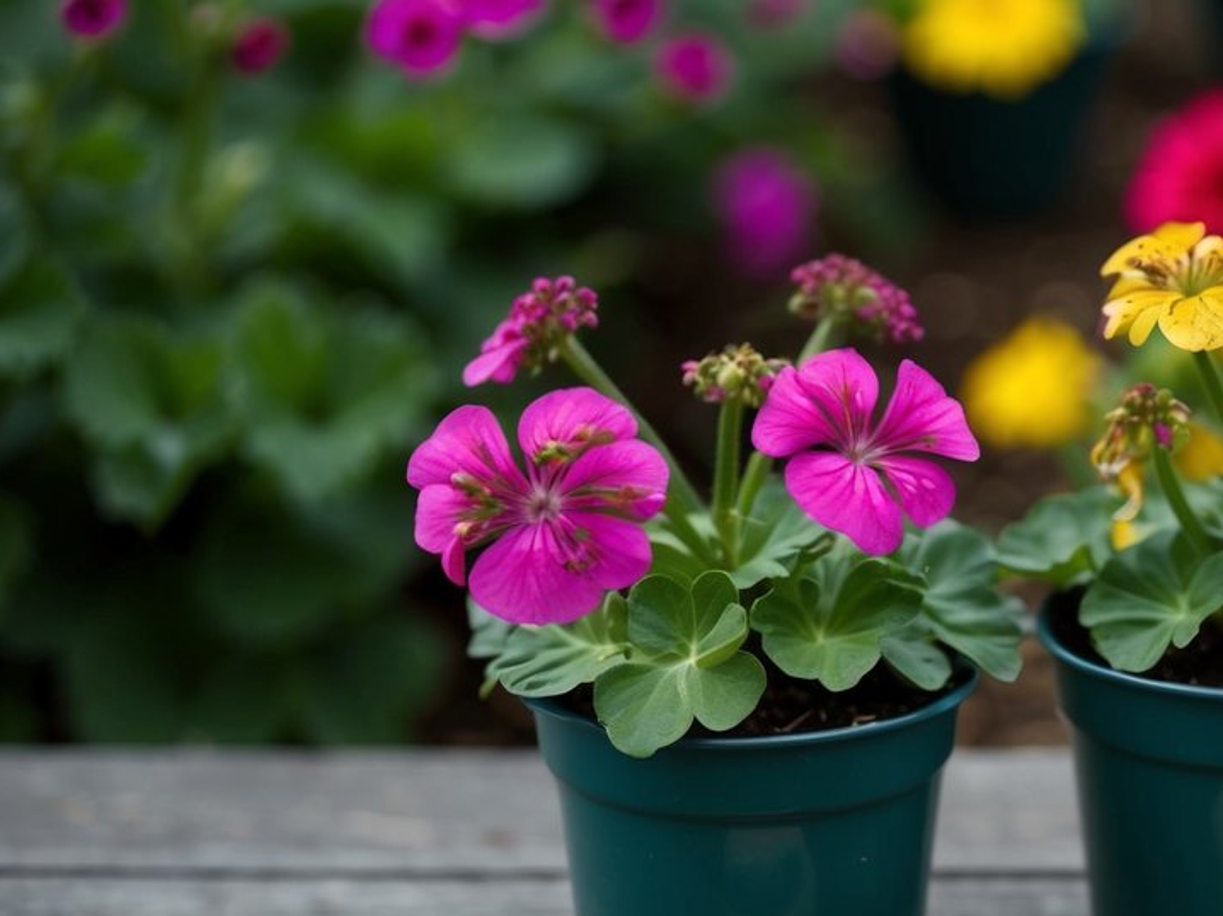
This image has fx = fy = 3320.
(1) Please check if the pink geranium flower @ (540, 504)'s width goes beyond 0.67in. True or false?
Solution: true
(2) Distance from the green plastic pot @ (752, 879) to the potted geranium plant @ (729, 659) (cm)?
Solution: 4.2
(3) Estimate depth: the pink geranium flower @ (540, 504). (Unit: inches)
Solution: 22.3
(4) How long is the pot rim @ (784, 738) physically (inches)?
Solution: 3.1
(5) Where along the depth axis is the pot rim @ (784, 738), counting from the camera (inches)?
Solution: 22.8
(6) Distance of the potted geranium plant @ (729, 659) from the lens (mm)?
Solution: 581
